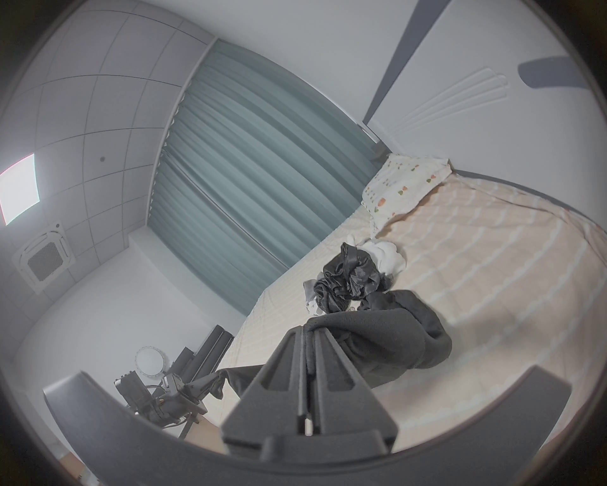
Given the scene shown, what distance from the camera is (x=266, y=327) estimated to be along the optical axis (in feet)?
3.299

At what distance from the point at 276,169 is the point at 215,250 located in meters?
1.552

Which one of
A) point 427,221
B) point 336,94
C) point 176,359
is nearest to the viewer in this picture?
point 427,221

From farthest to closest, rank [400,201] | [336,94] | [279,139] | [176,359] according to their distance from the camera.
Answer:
[176,359], [279,139], [336,94], [400,201]

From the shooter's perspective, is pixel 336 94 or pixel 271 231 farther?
pixel 271 231

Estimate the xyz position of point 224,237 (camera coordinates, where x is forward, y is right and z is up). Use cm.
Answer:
(215.9, -109.9, 7.6)

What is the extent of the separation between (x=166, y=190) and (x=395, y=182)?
9.721 ft

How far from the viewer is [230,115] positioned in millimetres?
1408

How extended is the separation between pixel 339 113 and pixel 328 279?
149.7 centimetres

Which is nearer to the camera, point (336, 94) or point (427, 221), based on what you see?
point (427, 221)

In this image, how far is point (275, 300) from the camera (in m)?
1.311

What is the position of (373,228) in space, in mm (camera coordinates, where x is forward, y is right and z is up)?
(743, 337, 71)

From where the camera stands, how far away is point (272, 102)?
129.4 cm

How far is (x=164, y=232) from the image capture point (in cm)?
247.5

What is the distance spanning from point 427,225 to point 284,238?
1.617 metres

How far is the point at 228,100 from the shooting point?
132.9 centimetres

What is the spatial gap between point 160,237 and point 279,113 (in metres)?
3.078

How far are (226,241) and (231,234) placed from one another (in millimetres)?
176

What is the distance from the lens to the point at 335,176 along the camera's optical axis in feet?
4.996

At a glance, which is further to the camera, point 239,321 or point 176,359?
point 239,321

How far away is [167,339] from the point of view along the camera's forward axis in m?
1.927

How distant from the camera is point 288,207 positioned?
1.767 meters

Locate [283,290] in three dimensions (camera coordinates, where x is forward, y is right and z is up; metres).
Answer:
(1.333, -0.162, -0.397)
